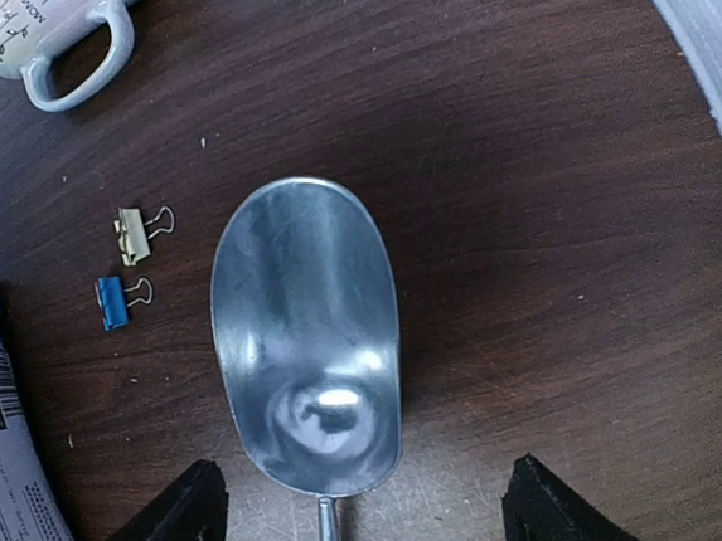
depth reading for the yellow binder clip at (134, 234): 19.1cm.
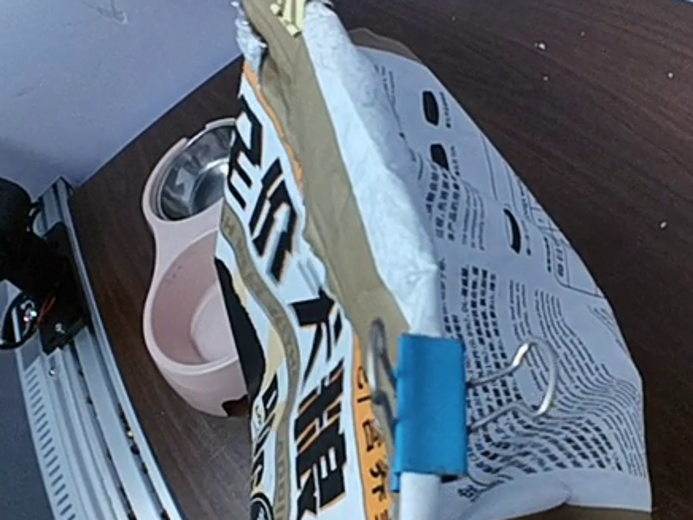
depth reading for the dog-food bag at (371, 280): 11.0cm.
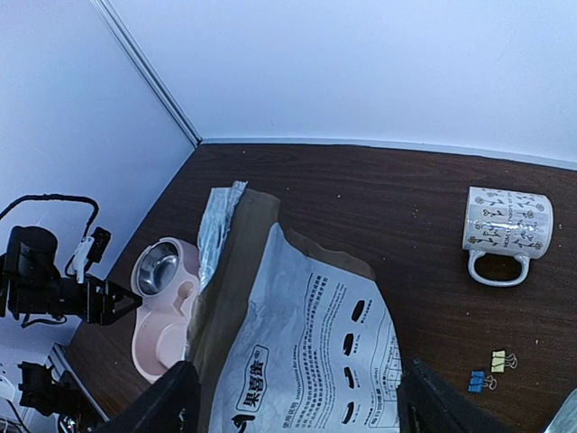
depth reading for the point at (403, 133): 56.9cm.
